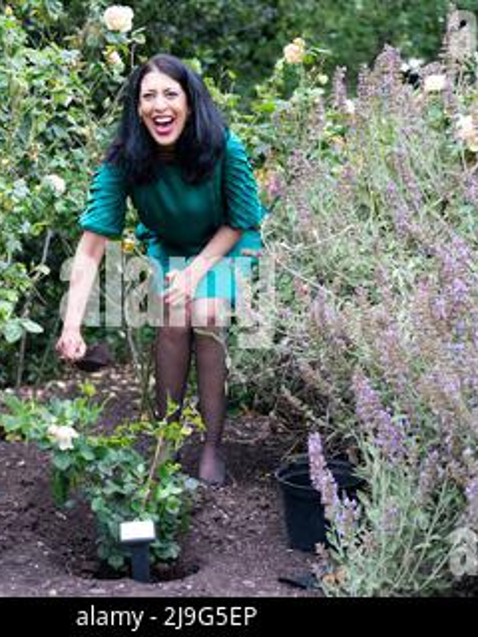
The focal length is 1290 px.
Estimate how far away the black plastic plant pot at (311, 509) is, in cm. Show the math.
Edges: (305, 454), (305, 552)
Physical size ≈ 25.4 cm
Size in pixels = 552 - 454 = 98 px
Depth = focal length · physical size / size in pixels = 1290 · 25.4 / 98 = 334.3 cm
